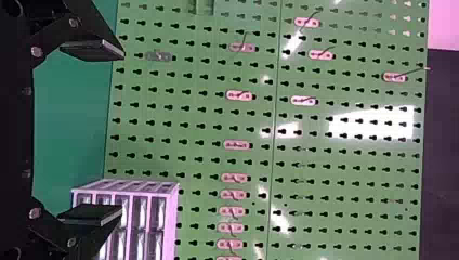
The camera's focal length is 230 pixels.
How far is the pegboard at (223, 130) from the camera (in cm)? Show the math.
Physical size ≈ 96.5 cm
Edge pixels: (108, 130), (421, 130)
Size in the image = 421 - 108 = 313 px
Depth = focal length * physical size / size in the image = 230 * 96.5 / 313 = 70.9 cm
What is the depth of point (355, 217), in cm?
72.8
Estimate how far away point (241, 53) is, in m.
0.708
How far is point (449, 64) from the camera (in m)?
0.805
